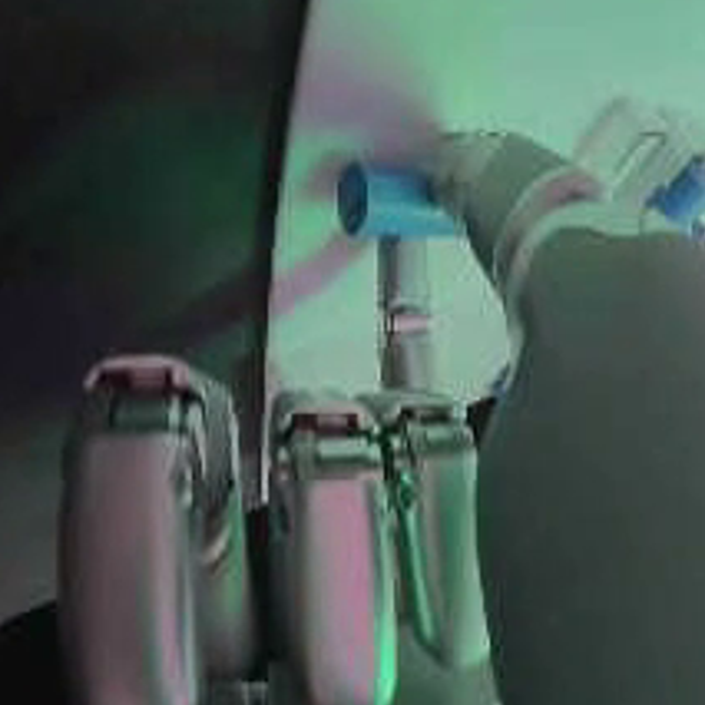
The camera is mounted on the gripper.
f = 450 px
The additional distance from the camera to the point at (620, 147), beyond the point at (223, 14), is 5.4 cm.
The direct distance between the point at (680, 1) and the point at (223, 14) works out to 12.2 cm.
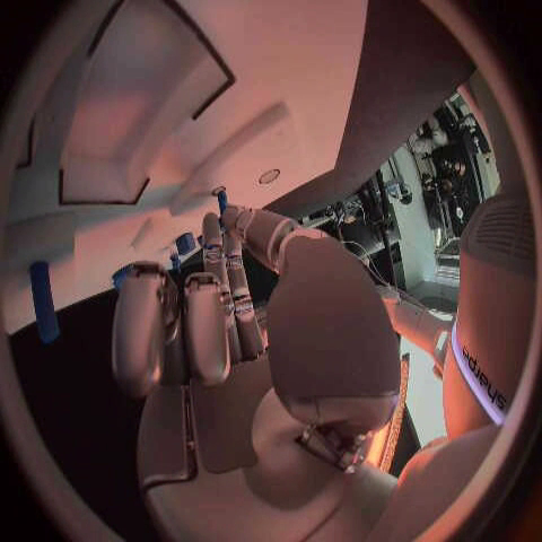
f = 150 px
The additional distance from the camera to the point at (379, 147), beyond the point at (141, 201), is 9.6 cm.
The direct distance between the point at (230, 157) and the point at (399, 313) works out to 54.5 cm.
